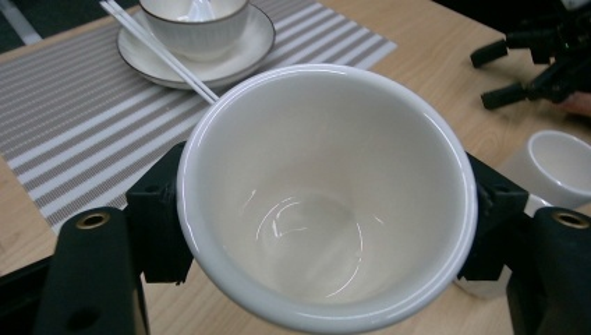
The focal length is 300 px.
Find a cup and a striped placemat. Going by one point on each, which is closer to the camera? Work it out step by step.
Cup: at (326, 191), depth ≈ 11.8 cm
Striped placemat: at (92, 122), depth ≈ 31.2 cm
Compare the depths: 11.8 < 31.2
Closer to the camera: cup
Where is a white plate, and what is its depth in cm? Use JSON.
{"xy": [147, 63], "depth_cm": 34.7}
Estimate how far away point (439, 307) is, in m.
0.231
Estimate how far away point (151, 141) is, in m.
0.302
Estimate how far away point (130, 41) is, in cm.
35.4
